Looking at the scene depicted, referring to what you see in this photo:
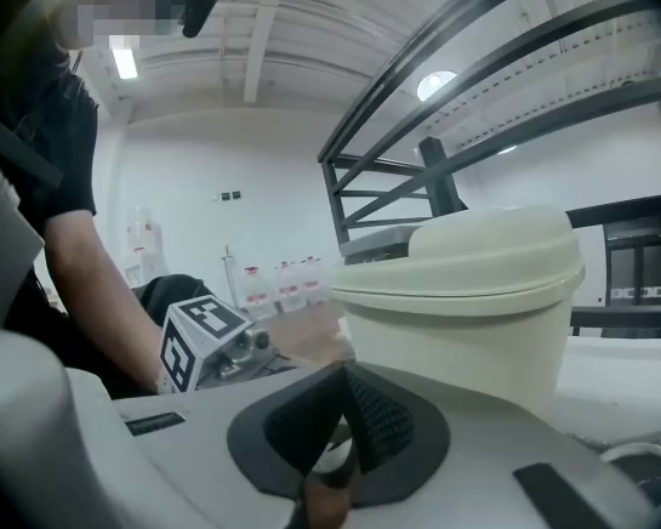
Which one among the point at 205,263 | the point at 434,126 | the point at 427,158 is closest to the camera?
the point at 427,158

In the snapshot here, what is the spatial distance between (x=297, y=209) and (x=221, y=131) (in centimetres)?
155.7

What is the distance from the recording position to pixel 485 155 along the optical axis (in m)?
0.292

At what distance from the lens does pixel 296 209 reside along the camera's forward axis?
2.332 metres

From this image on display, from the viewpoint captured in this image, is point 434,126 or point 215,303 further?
point 434,126

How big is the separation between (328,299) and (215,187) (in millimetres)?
1977

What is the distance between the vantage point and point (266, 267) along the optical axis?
84.11 inches

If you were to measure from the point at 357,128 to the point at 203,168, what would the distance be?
220.8 centimetres

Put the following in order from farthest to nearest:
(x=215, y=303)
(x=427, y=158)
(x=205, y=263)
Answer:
(x=205, y=263) → (x=427, y=158) → (x=215, y=303)

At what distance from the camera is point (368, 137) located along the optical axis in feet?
9.348

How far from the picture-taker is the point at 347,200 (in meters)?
2.588

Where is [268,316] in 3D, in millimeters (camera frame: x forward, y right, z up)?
(2027, -713, -587)

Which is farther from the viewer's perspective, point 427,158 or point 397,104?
point 397,104

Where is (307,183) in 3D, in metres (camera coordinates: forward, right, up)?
(2.411, -0.327, 1.106)

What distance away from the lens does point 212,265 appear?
1.949m

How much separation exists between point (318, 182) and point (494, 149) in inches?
95.90

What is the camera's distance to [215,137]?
1984 mm

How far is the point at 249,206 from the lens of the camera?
2135 millimetres

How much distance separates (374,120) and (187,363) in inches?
161.82

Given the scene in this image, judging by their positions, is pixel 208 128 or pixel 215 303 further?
pixel 208 128

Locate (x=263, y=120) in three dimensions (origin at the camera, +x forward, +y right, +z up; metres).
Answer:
(2.228, -1.005, 2.081)

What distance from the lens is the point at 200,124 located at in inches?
74.75

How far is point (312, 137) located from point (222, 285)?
95.01 inches
